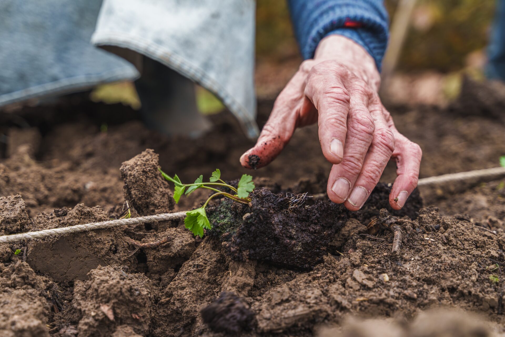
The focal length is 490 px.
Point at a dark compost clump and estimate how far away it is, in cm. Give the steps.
Pixel: (277, 229)
Endpoints: (212, 225), (341, 227)
Apparent span = √((341 − 212)² + (227 − 225)²) = 129 px
Actual span ≈ 9.8 cm
Depth = focal length × actual span / apparent span = 490 × 9.8 / 129 = 37.2 cm
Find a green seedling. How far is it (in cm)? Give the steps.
Pixel: (199, 214)
Endpoints: (176, 203), (253, 185)
Apparent span = √((253 − 176)² + (203 − 185)²) = 79 px
Actual span ≈ 5.8 cm
Depth = focal length × actual span / apparent span = 490 × 5.8 / 79 = 36.0 cm
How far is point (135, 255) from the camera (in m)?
0.396
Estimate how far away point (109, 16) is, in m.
0.512
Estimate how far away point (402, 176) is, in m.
0.401
